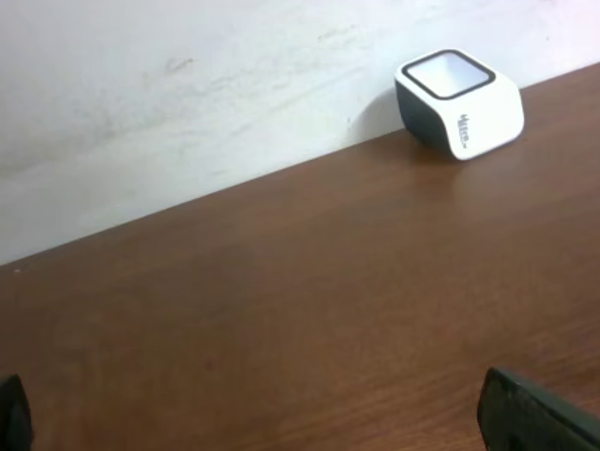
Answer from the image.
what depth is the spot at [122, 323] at 42.7 cm
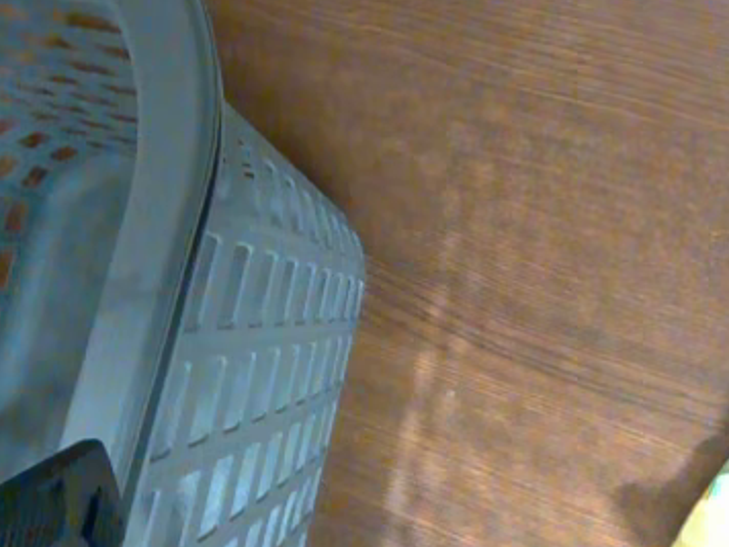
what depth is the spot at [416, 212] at 41.8 cm
